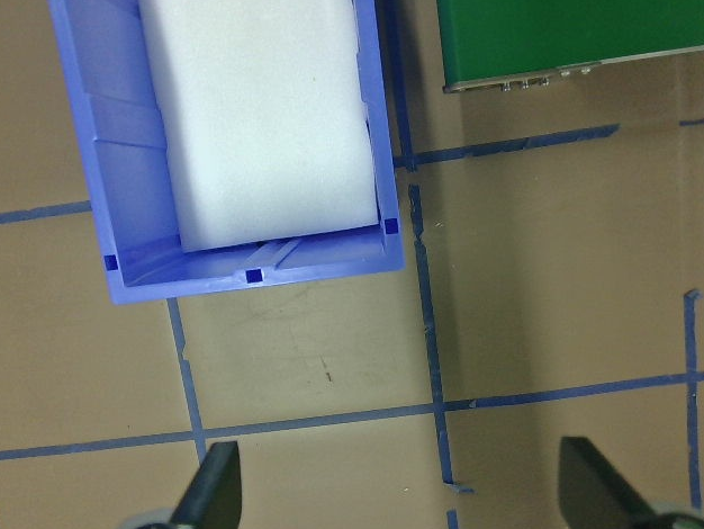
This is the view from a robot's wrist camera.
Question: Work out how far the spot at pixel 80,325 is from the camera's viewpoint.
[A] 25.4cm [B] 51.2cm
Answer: B

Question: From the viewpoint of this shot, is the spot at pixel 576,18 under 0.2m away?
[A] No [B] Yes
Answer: A

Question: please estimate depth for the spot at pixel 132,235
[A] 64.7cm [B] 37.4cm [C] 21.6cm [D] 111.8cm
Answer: B

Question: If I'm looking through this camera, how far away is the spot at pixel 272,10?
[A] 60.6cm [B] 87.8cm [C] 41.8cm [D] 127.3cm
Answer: C

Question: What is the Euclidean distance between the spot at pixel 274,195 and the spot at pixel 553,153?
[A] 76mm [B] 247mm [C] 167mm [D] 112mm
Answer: B

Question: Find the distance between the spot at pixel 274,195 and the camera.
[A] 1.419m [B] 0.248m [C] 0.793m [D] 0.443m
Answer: D

